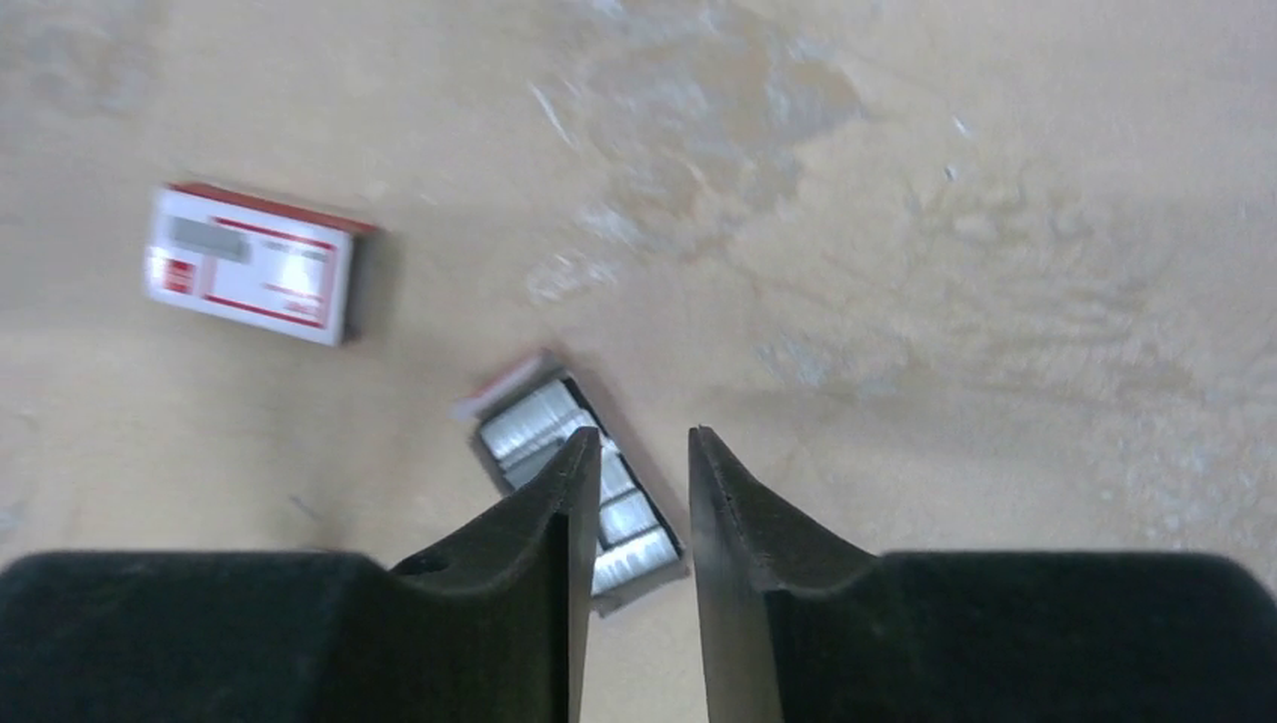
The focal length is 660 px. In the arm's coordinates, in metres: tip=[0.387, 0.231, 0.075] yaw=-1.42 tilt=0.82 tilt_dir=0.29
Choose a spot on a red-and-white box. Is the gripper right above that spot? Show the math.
Red-and-white box: at (250, 256)
Going straight down, the gripper lands at: (674, 402)
Error right in the picture: about -0.132 m
Error up in the picture: about 0.047 m
Picture right, in the arm's axes = (cos(yaw), sin(yaw)) = (cos(-1.42), sin(-1.42)) = (0.150, -0.989)
Picture up, in the arm's axes = (-sin(yaw), cos(yaw)) = (0.989, 0.150)
Move = error right * picture right + error up * picture up = -0.132 * (0.150, -0.989) + 0.047 * (0.989, 0.150) = (0.027, 0.138) m
New position = tip + move = (0.387, 0.231) + (0.027, 0.138) = (0.414, 0.369) m
Distance to move = sqrt(0.027^2 + 0.138^2) = 0.141 m
Lined up (within 0.02 m)? 0.141 >= 0.02, so no
